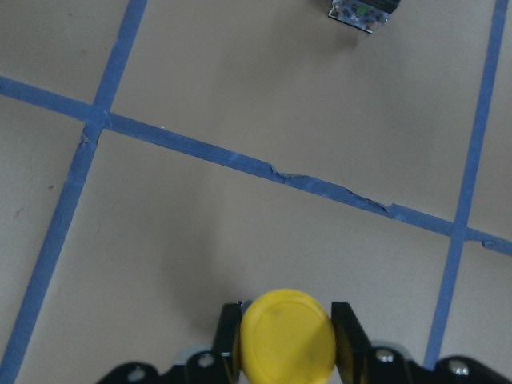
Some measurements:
Measured from the camera, the yellow button is 151 mm away.
